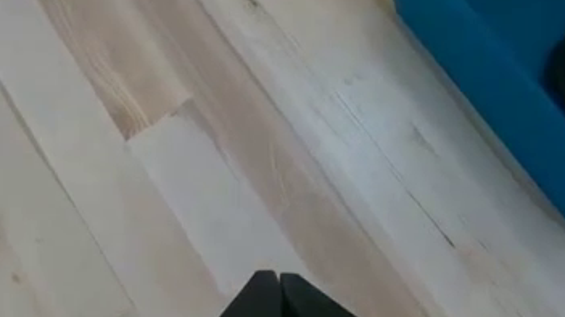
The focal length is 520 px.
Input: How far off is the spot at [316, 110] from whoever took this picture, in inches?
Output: roughly 11.4 in
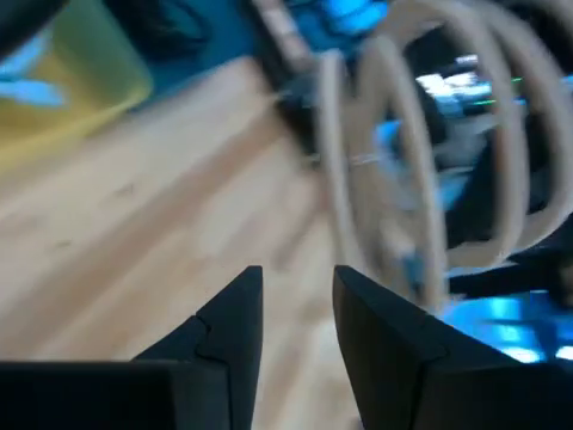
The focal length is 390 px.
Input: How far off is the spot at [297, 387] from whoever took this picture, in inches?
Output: roughly 17.3 in
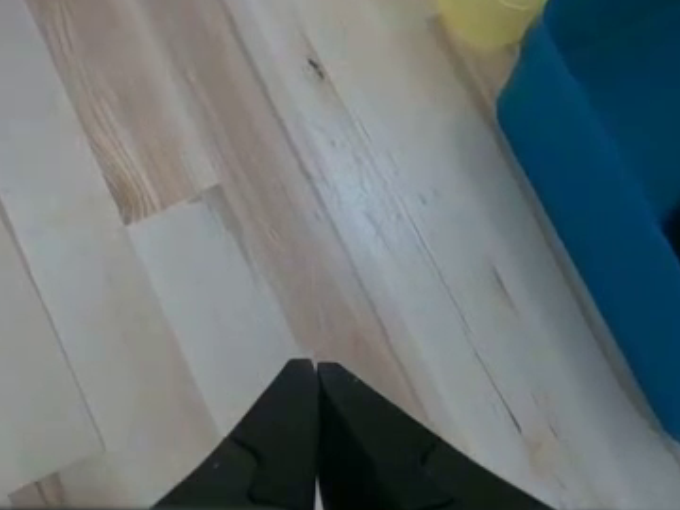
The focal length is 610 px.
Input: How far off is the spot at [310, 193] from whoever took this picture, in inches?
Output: roughly 10.3 in
